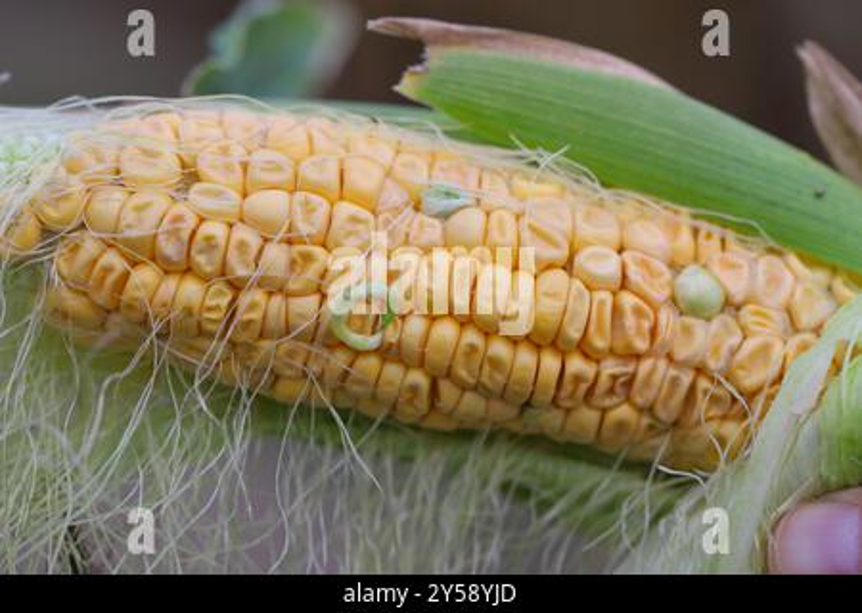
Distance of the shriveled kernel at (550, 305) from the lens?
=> 22.4 cm.
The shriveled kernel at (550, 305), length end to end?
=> 1.0 cm.
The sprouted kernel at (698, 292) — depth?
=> 23.0 cm.
